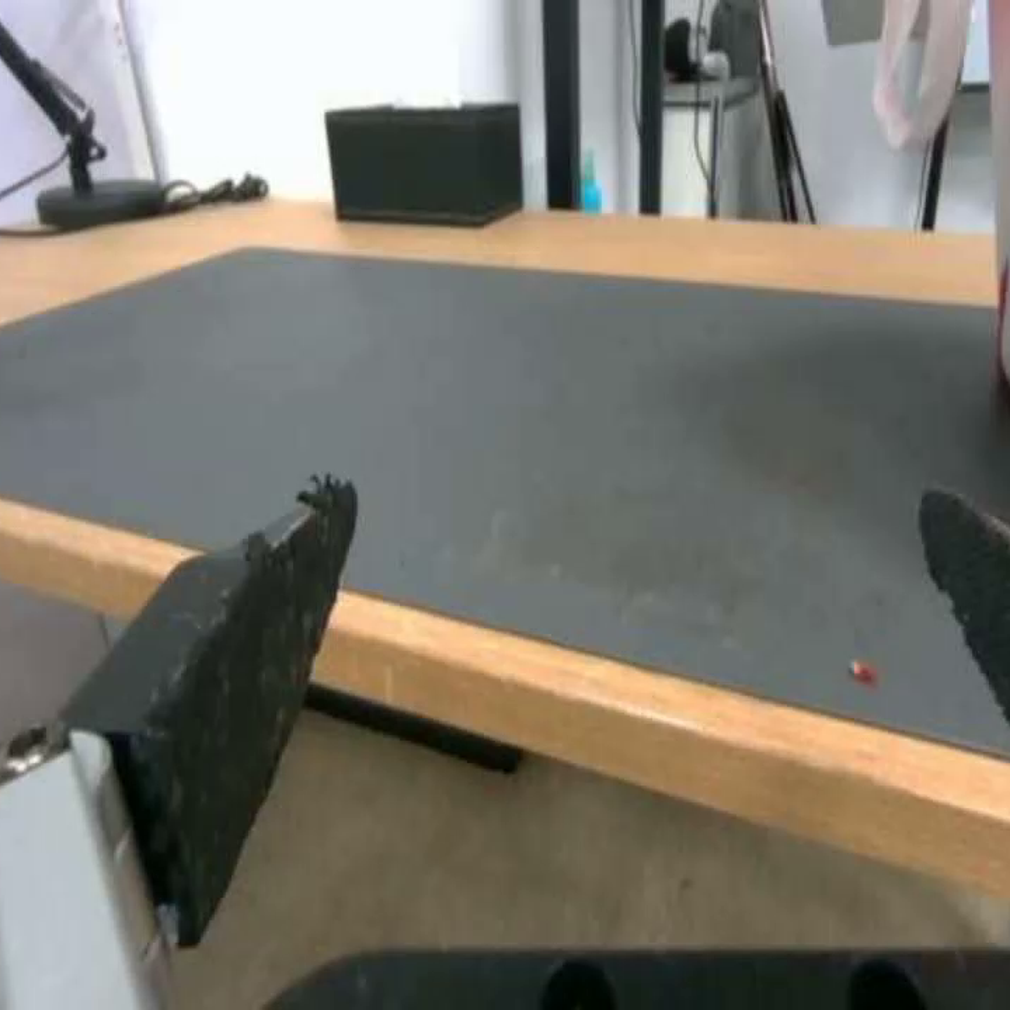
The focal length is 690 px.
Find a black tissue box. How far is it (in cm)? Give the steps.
Location: (428, 166)
Opposite edges: (331, 168), (520, 163)
Span in pixels = √((520 - 331)² + (168 - 163)²) = 189 px
Physical span ≈ 22.8 cm
Distance from the camera = focal length · physical span / span in pixels = 690 · 22.8 / 189 = 83.2 cm
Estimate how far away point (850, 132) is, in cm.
279.9
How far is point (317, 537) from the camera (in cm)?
11.1
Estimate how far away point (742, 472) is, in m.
0.338
